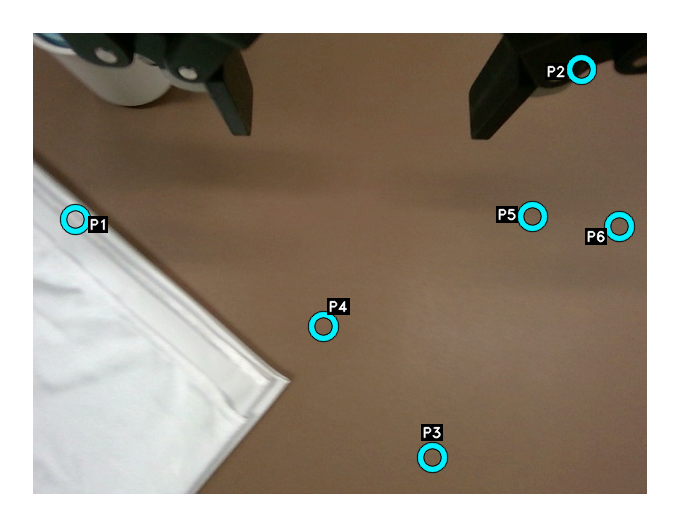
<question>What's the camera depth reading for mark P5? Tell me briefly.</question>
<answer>Mark P5 is at a depth of 33.6cm.</answer>
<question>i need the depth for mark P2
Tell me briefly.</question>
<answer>The camera is separated from mark P2 by 10.2cm.</answer>
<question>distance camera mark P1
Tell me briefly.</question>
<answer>The z-distance from the camera to mark P1 is 34.4cm.</answer>
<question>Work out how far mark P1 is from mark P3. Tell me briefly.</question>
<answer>A string stretched from mark P1 to mark P3 would measure 38.7cm.</answer>
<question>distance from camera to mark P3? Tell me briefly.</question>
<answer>Looking through the camera, mark P3 is about 31.6cm away.</answer>
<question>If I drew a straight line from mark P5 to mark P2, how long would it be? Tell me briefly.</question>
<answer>As the crow flies, mark P5 to mark P2 is 25.8cm.</answer>
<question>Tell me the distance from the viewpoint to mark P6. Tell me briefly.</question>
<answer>Mark P6 sits 33.5cm from the camera.</answer>
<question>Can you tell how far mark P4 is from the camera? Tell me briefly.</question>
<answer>The depth of mark P4 is 32.3cm.</answer>
